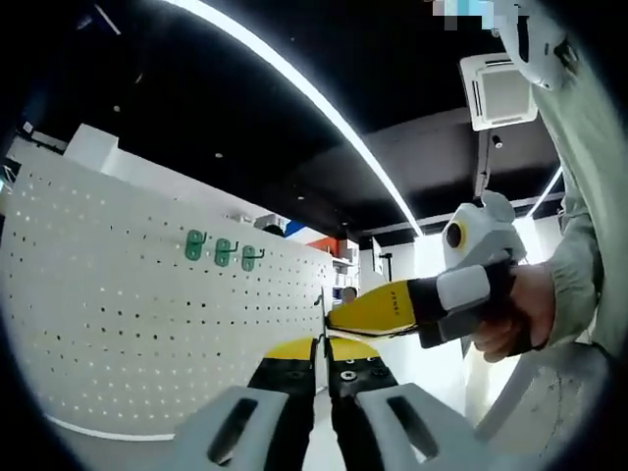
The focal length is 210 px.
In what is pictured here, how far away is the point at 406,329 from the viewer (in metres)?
0.099

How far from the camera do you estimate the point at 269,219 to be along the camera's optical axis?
10.487ft

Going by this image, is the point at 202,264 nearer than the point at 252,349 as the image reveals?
Yes

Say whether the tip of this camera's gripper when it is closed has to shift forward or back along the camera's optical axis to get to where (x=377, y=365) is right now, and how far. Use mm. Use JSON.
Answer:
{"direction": "back", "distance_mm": 54}

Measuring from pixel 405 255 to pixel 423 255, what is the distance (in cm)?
53.4

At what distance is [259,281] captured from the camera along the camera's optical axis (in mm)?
352

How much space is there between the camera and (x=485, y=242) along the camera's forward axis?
119 mm

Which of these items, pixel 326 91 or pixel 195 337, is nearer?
pixel 195 337

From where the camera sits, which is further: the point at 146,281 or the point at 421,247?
the point at 421,247

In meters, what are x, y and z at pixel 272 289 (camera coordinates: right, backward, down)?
(-0.085, -0.373, 0.093)

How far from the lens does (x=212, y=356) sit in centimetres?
24.7

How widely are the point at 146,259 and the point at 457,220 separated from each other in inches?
13.73

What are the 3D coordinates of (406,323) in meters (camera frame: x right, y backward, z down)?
(0.046, -0.095, 0.043)

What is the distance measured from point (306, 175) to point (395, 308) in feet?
10.690

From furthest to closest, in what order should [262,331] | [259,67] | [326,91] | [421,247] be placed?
[421,247] → [326,91] → [259,67] → [262,331]

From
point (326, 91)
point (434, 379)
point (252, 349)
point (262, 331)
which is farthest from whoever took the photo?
point (326, 91)

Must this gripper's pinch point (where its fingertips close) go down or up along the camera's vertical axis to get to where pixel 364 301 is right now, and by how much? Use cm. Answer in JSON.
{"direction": "up", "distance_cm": 1.7}

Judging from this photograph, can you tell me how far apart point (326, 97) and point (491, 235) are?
1.871 meters

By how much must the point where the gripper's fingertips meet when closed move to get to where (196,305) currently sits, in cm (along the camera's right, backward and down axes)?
(-16.9, -12.4, 4.3)

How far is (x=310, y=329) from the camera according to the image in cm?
44.5

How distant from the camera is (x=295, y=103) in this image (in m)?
1.906

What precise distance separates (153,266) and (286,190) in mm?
3370

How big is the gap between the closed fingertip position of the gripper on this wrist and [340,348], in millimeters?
39

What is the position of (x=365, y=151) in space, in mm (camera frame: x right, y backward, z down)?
(553, -2224, -1028)

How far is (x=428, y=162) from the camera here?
110.83 inches

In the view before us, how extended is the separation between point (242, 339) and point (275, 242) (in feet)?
0.625

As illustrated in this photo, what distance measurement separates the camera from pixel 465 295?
8.8cm
